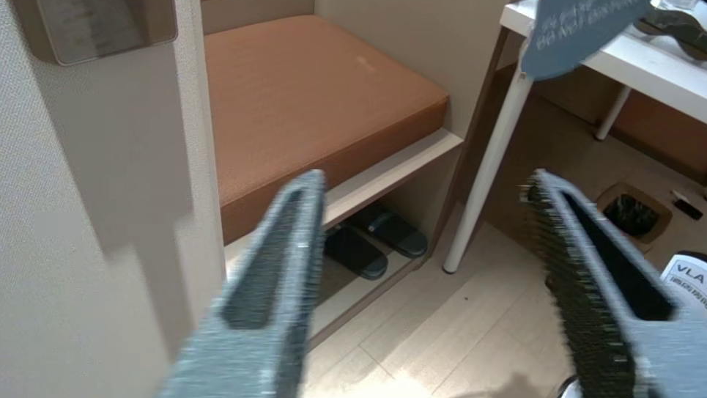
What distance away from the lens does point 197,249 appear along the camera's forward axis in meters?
0.449

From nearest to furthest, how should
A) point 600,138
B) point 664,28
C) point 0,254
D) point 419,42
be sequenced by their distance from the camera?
1. point 0,254
2. point 664,28
3. point 419,42
4. point 600,138

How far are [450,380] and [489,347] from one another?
0.141 m

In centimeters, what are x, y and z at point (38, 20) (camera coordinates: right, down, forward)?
(-15.4, -8.7, 24.4)

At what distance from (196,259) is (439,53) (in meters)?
0.707

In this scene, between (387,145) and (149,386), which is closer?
(149,386)

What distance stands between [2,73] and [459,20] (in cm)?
80.6

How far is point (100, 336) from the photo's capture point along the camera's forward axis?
1.366 feet

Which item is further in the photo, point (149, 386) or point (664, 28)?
point (664, 28)

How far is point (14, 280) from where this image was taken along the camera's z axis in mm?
329

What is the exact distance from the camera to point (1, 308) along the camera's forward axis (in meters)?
0.334

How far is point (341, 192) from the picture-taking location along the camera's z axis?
842mm

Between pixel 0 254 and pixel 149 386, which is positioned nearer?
pixel 0 254

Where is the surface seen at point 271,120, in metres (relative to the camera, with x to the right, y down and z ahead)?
(-0.135, -0.131, 0.811)

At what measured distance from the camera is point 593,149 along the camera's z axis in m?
1.808

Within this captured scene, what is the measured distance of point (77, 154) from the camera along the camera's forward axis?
0.314 meters

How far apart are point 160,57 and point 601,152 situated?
1.833m

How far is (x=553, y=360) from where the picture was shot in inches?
45.01

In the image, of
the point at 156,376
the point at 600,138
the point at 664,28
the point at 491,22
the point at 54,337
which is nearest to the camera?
the point at 54,337

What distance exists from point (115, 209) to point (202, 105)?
0.325 ft

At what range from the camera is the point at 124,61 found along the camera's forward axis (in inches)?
11.90

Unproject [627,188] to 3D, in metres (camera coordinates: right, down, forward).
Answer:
(0.718, -0.027, 1.197)

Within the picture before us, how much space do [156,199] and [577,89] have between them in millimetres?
1889
